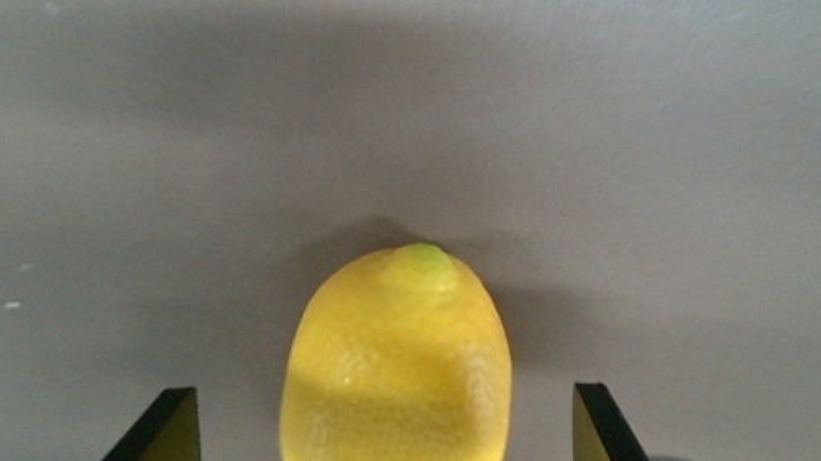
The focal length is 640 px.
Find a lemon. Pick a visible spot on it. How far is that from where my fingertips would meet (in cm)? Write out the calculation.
Where the fingertips would meet: pixel (385, 396), depth ≈ 16.4 cm
Lemon: pixel (396, 401), depth ≈ 15.2 cm
Ahead = object depth - fingertip depth = 15.2 - 16.4 = -1.2 cm
Right of the fingertips ≈ 0.3 cm
Down from the fingertips ≈ -0.3 cm
Total distance = √(ahead² + right² + down²) = √((-1.2)² + 0.3² + (-0.3)²) = 1.3 cm
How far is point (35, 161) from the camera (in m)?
0.199
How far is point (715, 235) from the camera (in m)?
0.194
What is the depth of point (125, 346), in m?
0.214
